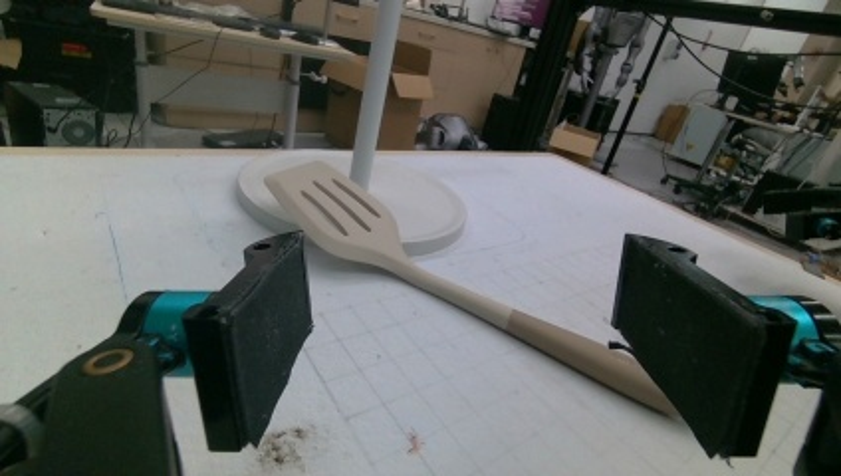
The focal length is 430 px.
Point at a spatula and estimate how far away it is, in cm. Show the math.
Position in the image: (340, 215)
Edge pixels: (274, 174), (618, 392)
Size in the image = √((618 − 274)² + (392 − 174)²) = 407 px
Real size ≈ 27.3 cm
Depth = focal length × real size ÷ size in the image = 430 × 27.3 ÷ 407 = 28.8 cm
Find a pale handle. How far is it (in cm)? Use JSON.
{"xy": [607, 365], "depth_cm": 24.7}
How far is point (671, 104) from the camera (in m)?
4.781
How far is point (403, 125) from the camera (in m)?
2.409
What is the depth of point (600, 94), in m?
3.539
